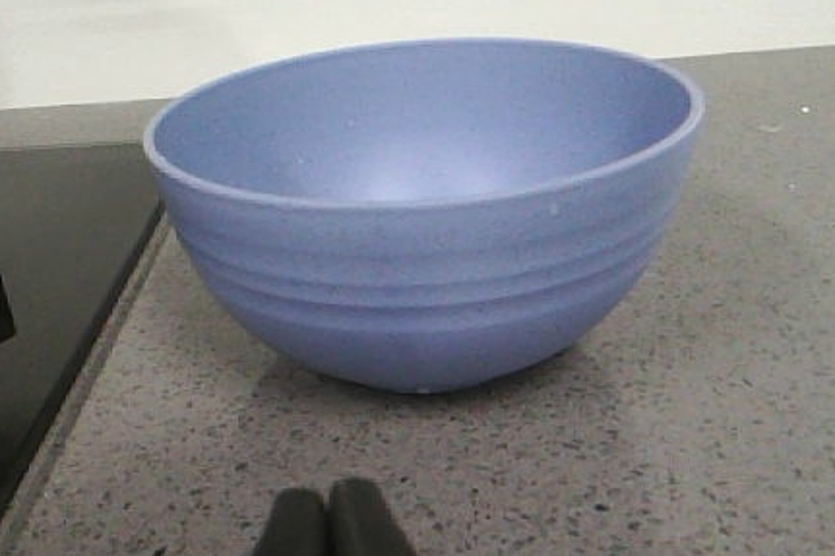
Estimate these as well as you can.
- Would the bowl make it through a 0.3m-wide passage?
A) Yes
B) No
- A
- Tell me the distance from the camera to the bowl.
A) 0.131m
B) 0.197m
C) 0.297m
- B
